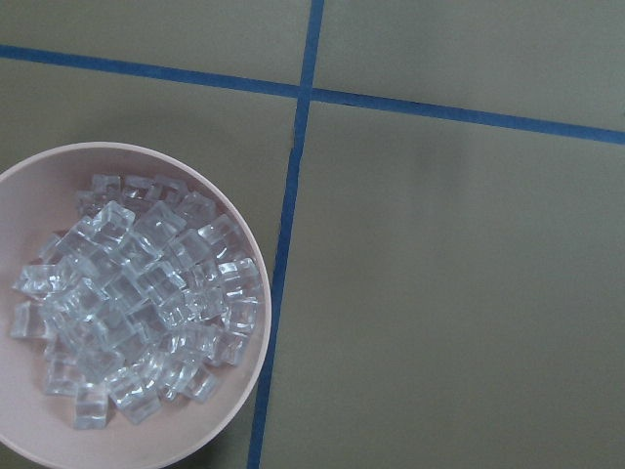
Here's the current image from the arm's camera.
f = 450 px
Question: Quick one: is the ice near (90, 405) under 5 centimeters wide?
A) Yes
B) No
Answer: A

